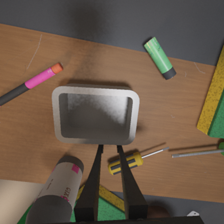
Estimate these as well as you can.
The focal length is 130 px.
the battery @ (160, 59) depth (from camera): 0.144 metres.
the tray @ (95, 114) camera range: 0.175 metres.
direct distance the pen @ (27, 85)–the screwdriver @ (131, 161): 0.169 metres.
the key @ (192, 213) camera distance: 0.238 metres.
